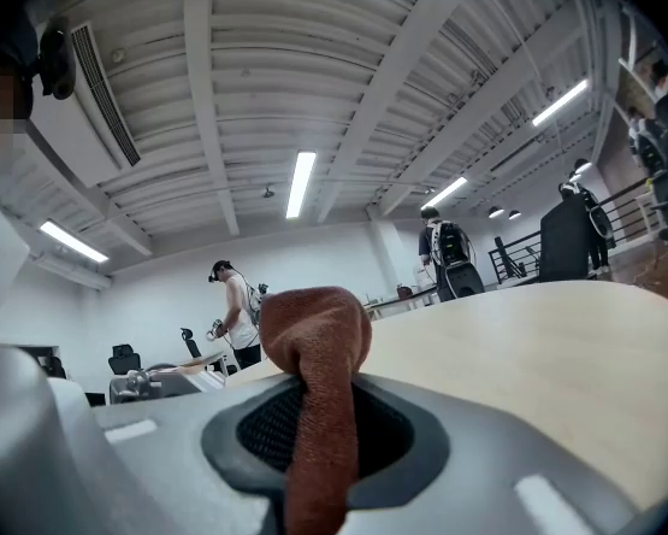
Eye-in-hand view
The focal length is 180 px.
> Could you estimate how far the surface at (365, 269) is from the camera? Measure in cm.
The depth is 394.0 centimeters.
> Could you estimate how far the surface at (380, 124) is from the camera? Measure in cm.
The depth is 218.3 centimeters.
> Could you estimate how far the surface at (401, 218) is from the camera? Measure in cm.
The depth is 451.3 centimeters.
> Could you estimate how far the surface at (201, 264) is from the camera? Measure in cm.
The depth is 293.1 centimeters.
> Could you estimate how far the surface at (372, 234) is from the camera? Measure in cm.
The depth is 428.4 centimeters.
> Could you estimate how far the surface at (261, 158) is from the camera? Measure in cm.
The depth is 220.9 centimeters.
